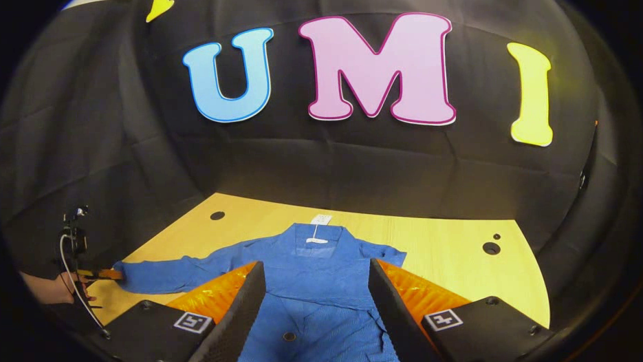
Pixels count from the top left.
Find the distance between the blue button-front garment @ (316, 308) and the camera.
about 33.9 cm
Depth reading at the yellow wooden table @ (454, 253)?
about 45.3 cm
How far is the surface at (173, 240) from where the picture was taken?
about 56.9 cm
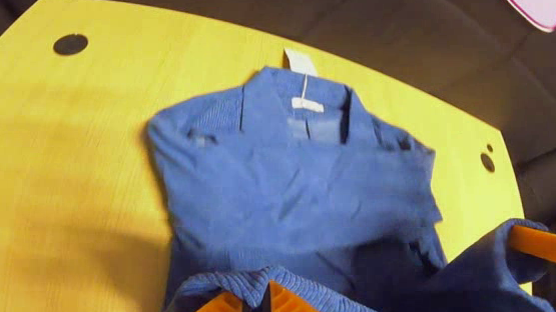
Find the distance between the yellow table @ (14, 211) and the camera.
about 26.1 cm
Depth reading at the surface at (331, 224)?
about 36.6 cm
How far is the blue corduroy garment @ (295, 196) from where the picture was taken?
about 37.4 cm
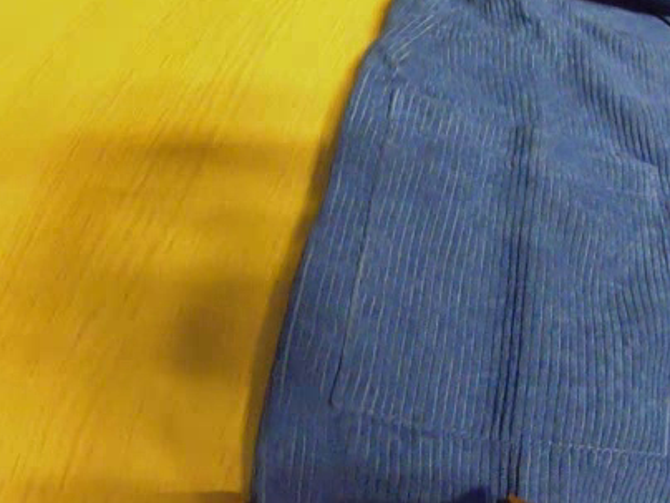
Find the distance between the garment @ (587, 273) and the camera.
about 17.0 cm
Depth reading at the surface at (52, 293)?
about 17.9 cm
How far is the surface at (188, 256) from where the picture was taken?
about 18.3 cm
